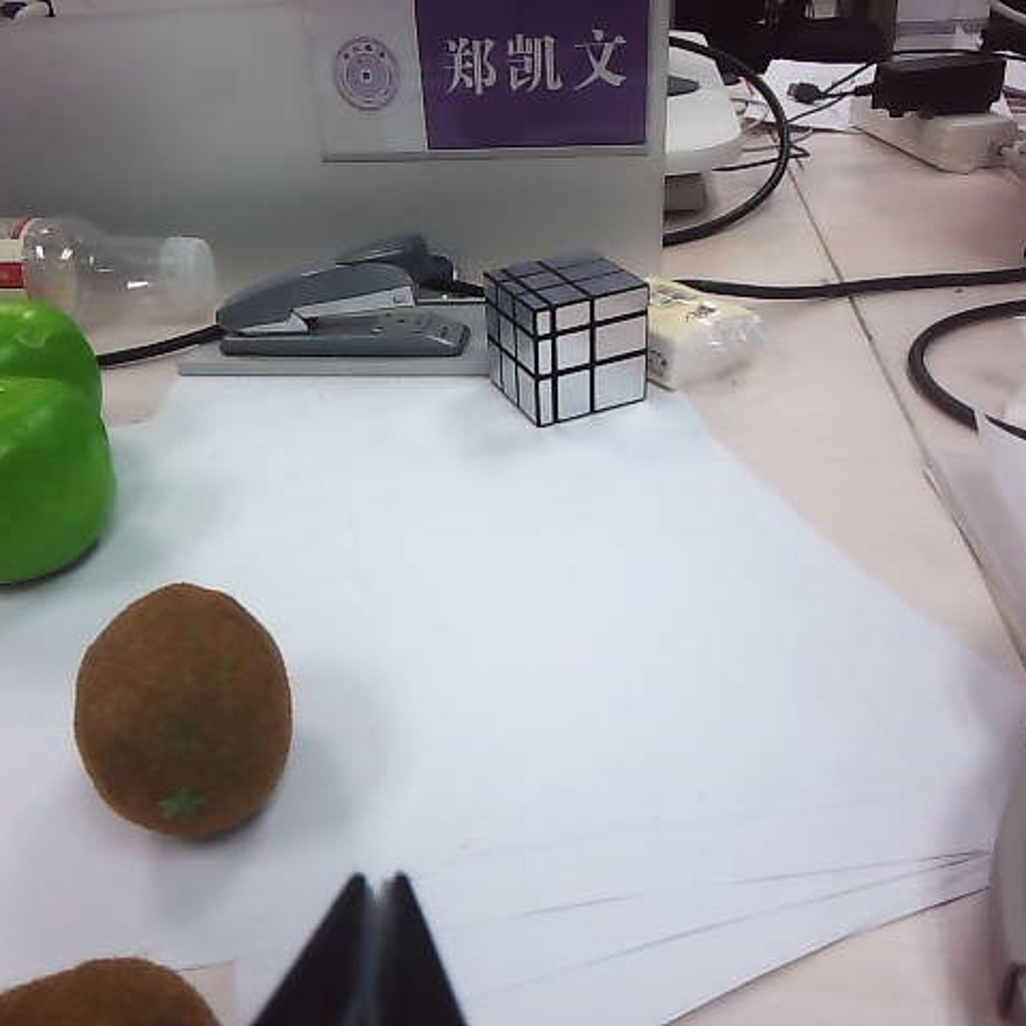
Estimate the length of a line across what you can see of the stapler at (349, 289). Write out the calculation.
Physical size ≈ 5.4 cm
Edges: (349, 251), (349, 355)
Size in the image = 355 - 251 = 104 px
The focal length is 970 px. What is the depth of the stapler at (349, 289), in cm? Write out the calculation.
Depth = focal length × physical size / size in the image = 970 × 5.4 / 104 = 50.4 cm
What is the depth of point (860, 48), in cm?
314.0
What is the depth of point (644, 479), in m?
0.406
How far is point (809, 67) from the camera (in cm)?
105.6
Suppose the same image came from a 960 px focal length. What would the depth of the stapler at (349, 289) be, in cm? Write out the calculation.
Depth = focal length × physical size / size in the image = 960 × 5.4 / 104 = 49.8 cm
